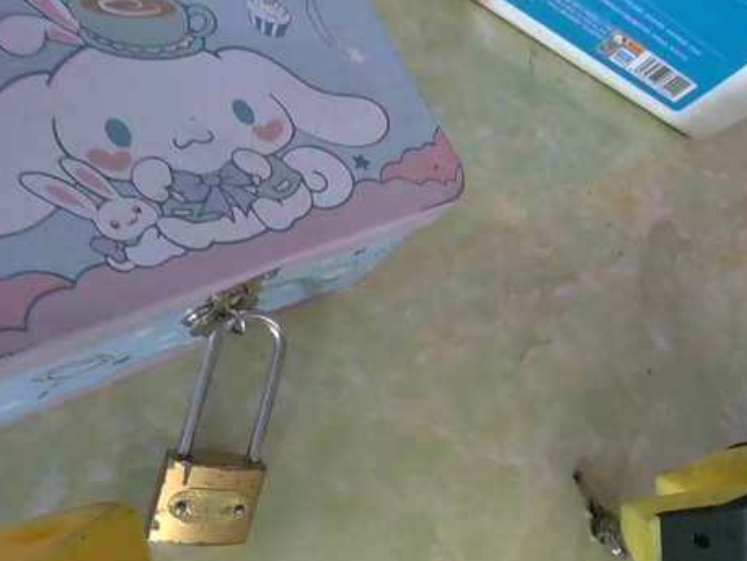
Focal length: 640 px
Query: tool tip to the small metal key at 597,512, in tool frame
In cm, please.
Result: 6.2 to the right, 15.6 down, 14.0 forward
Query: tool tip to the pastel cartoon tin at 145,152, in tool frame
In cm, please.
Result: 8.1 to the left, 2.6 up, 8.8 forward
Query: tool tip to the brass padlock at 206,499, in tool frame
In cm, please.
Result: 7.7 to the left, 7.3 down, 6.7 forward
